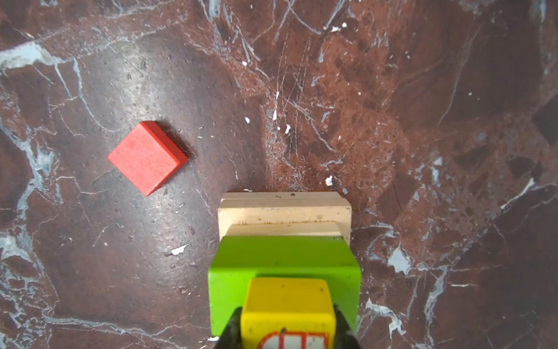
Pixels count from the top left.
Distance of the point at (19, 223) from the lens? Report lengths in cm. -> 16.8 cm.
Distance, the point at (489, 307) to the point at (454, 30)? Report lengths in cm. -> 19.1 cm.
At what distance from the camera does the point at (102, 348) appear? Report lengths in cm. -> 19.0 cm.
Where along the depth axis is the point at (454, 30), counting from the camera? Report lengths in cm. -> 14.5 cm.
